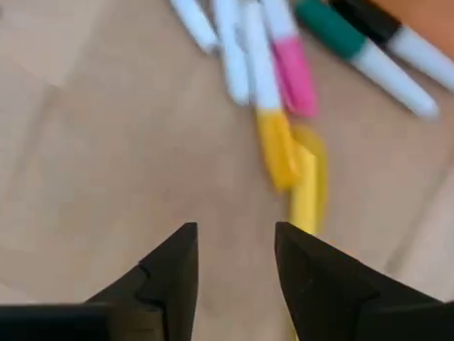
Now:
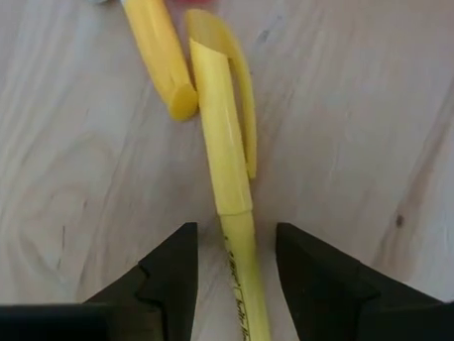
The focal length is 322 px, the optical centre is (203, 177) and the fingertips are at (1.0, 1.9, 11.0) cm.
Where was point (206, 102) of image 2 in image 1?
[300, 183]
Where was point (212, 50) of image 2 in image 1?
[310, 152]
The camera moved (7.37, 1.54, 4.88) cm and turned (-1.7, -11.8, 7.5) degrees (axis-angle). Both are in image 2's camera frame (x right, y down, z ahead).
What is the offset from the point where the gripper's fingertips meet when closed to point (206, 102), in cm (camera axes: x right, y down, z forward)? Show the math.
In image 1: (300, 183)
Lens distortion: small
With the camera's turn undone = (300, 183) rotated by (1.7, 11.8, -7.5) degrees = (377, 155)
Parallax in x = 377 - 206 = 171 px
Pixels from centre = 377 - 203 = 174 px
Depth = (focal length × move right - pixels from centre × move ahead) / parallax = (322 × 7.37 - 174 × 4.88) / 171 = (2373.14 - 849.12) / 171 = 1524.02 / 171 = 8.9 cm
Right of the camera = (x - centre x) × depth / focal length = (206 - 203) × 8.9 / 322 = 0.1 cm
Down from the camera = (y - centre y) × depth / focal length = (102 - 177) × 8.9 / 322 = -2.1 cm
Offset = (right, down, depth) - fingertips = (0.1, -2.1, 8.9) - (1.0, 1.9, 11.0) = (-0.9, -4.0, -2.1) cm
Between the fingers? no
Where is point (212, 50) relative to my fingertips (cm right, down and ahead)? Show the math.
In image 1: (310, 152)
Lens distortion: small
With the camera's turn undone = (310, 152) rotated by (1.7, 11.8, -7.5) degrees = (385, 120)
Parallax in x = 385 - 212 = 173 px
Pixels from centre = 385 - 203 = 182 px
Depth = (focal length × move right - pixels from centre × move ahead) / parallax = (322 × 7.37 - 182 × 4.88) / 173 = (2373.14 - 888.16) / 173 = 1484.98 / 173 = 8.6 cm
Right of the camera = (x - centre x) × depth / focal length = (212 - 203) × 8.6 / 322 = 0.2 cm
Down from the camera = (y - centre y) × depth / focal length = (50 - 177) × 8.6 / 322 = -3.4 cm
Offset = (right, down, depth) - fingertips = (0.2, -3.4, 8.6) - (1.0, 1.9, 11.0) = (-0.8, -5.3, -2.4) cm
Between the fingers? no
